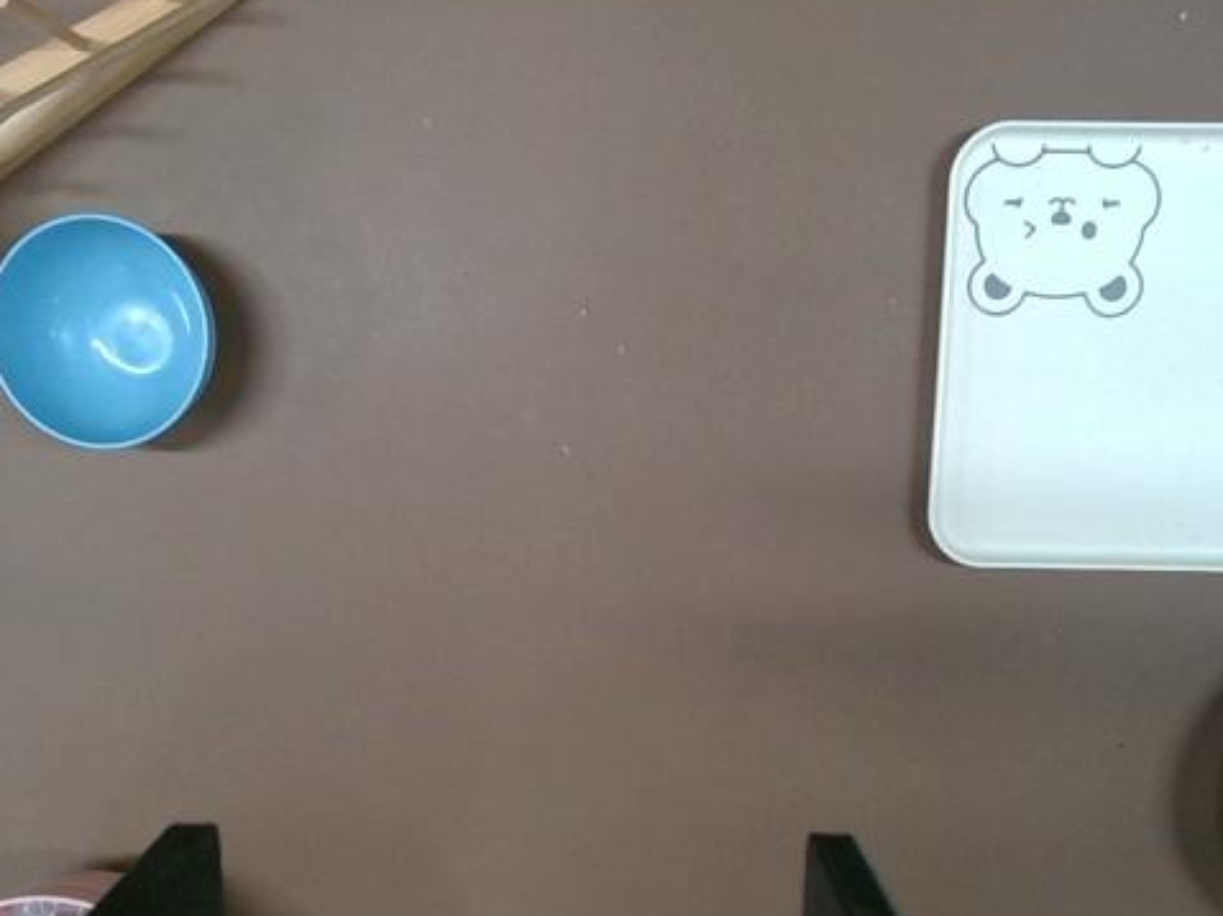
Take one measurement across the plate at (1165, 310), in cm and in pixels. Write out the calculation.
True span ≈ 26.7 cm
Opposite edges: (1158, 570), (1164, 125)
Span in the image = √((1164 - 1158)² + (570 - 125)²) = 445 px
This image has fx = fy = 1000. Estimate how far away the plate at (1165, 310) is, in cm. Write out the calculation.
Depth = focal length × true span / span in the image = 1000 × 26.7 / 445 = 60.0 cm
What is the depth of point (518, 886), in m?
0.671
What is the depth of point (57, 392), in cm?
61.3
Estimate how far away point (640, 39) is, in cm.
59.1
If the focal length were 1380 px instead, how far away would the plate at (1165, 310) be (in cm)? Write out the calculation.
Depth = focal length × true span / span in the image = 1380 × 26.7 / 445 = 82.8 cm
